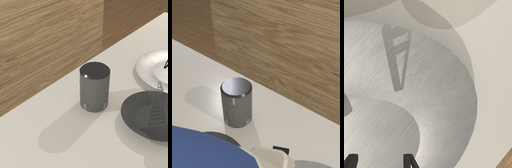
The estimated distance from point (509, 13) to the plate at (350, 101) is 13.5 centimetres.
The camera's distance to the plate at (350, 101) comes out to 14.1 centimetres.
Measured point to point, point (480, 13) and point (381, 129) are 11.2 centimetres apart.
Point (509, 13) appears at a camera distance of 18.0 centimetres.
